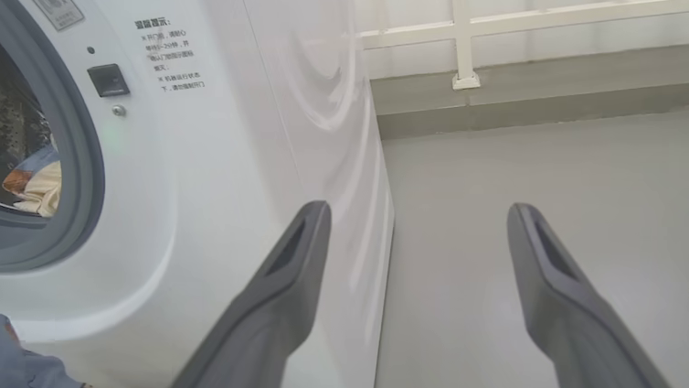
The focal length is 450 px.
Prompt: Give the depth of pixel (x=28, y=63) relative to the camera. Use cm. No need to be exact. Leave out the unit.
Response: 34

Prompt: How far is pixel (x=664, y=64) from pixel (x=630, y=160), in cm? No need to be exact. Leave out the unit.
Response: 41

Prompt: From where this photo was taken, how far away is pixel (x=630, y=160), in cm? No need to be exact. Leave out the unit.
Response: 89

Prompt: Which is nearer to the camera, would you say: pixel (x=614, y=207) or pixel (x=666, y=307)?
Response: pixel (x=666, y=307)

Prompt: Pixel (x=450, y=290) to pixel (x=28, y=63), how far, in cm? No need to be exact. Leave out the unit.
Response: 61

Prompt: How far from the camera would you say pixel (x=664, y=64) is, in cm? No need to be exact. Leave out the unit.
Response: 108

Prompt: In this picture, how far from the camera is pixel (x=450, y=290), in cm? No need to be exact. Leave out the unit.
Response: 72

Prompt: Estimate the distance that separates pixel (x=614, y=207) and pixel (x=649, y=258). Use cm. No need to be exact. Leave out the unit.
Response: 14

